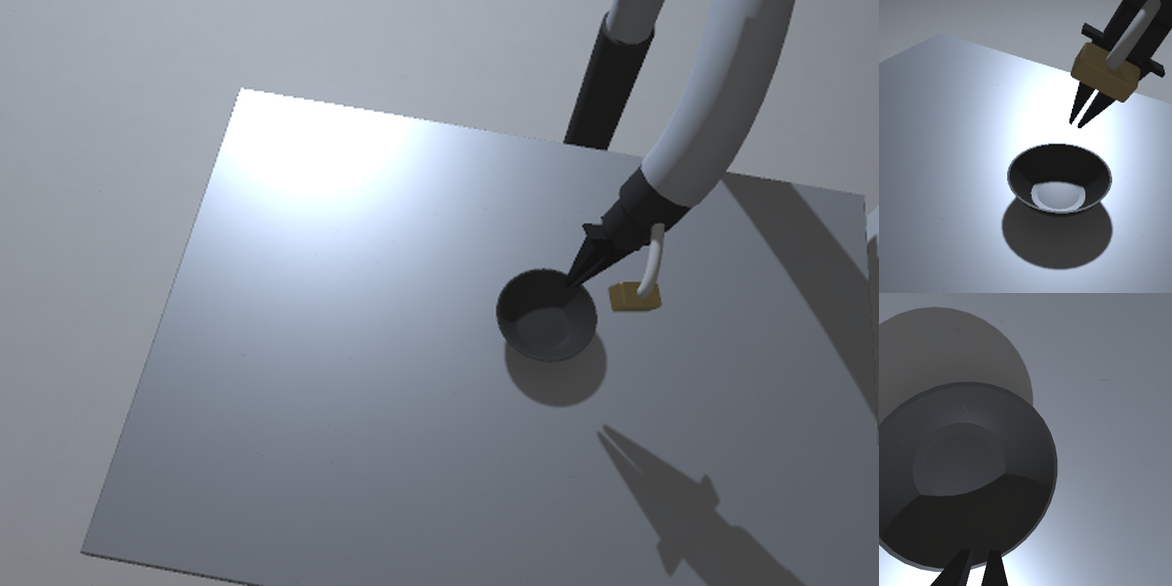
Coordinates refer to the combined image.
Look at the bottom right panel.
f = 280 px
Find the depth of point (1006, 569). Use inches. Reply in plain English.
10.6 inches from the camera.
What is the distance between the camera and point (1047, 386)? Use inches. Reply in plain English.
Maybe 9.7 inches.
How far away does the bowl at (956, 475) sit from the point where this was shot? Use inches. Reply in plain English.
Approximately 8.9 inches.
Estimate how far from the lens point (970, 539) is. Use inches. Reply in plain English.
It's roughly 8.8 inches from the lens.
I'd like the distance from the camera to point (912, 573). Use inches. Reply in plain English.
Its depth is about 9.1 inches.
